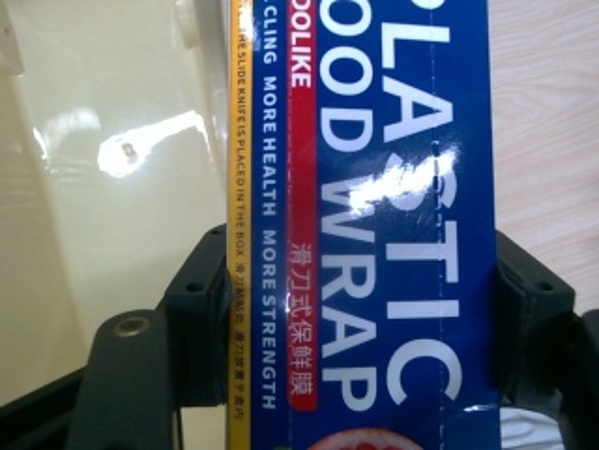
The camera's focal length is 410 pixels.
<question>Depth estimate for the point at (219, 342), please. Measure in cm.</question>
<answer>about 7.5 cm</answer>
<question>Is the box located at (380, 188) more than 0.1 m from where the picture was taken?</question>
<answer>nope</answer>
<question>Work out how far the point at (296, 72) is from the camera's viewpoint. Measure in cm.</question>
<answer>about 8.3 cm</answer>
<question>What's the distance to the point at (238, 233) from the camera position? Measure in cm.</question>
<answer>about 8.1 cm</answer>
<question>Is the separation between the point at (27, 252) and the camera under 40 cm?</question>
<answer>yep</answer>
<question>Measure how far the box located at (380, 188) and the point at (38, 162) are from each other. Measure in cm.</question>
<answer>about 32.6 cm</answer>
